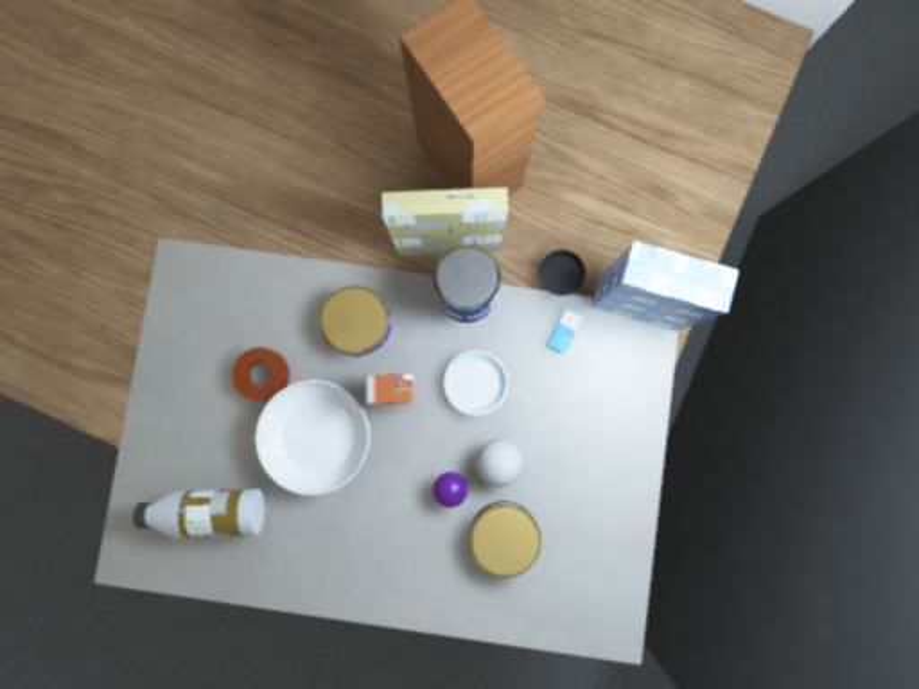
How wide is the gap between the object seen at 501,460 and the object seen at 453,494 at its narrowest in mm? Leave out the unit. 18
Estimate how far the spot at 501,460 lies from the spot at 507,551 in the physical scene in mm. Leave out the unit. 109
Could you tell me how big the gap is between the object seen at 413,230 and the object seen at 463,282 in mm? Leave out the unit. 16
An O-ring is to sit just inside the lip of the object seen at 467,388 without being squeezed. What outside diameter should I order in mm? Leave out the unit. 73
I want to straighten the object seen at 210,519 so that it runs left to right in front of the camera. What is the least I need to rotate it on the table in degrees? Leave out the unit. 2
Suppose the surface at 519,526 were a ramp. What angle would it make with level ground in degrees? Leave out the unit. 1
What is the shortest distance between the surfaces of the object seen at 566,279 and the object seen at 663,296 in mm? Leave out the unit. 20
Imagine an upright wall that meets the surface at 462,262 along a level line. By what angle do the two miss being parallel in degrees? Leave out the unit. 90
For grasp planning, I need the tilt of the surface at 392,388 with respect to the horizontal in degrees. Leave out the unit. 0
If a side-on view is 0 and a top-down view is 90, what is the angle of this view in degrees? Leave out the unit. 84
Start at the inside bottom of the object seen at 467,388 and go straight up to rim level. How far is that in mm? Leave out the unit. 11
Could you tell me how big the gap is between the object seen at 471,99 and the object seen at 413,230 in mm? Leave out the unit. 18
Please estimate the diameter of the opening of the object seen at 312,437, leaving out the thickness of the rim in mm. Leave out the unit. 131
